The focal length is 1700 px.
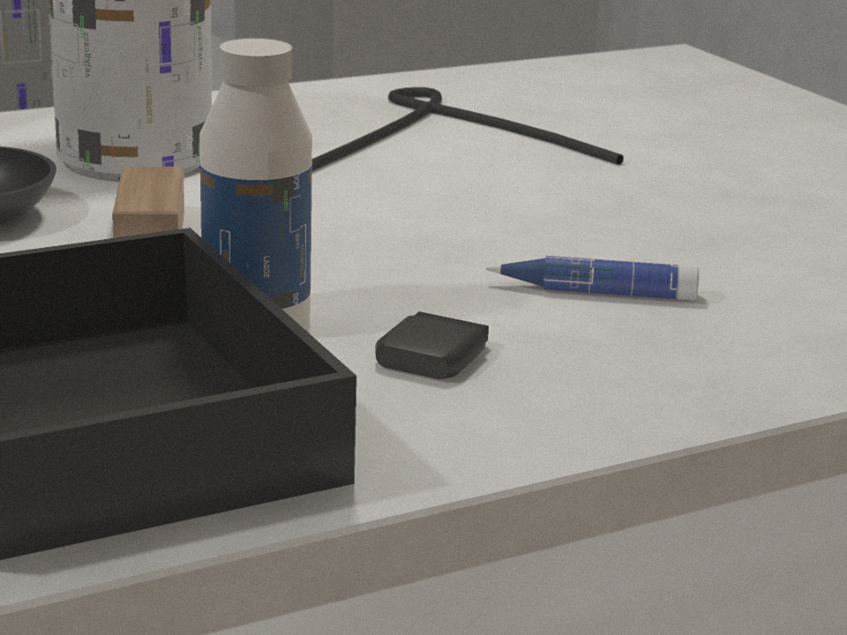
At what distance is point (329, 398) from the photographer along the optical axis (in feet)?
1.98

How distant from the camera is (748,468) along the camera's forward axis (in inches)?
26.69

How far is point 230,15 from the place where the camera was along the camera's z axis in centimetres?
427.4

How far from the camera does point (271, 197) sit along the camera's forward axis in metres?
0.71

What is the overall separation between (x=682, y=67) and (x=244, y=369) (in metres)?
0.62

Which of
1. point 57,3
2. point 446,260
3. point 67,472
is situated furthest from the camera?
point 57,3

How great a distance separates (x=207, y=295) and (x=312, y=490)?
137 millimetres

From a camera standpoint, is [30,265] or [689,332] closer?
[30,265]

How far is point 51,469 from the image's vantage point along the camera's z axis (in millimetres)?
563

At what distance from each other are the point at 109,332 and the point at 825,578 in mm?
1420

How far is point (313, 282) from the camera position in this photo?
2.646ft

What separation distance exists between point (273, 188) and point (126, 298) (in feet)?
0.27

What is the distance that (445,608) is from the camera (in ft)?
6.22

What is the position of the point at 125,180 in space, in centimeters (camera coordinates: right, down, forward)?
(-15.0, -6.9, 85.7)

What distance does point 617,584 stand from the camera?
1.96 metres

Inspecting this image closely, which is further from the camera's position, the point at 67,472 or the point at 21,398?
the point at 21,398

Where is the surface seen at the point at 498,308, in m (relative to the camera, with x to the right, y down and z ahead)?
(0.035, -0.004, 0.785)
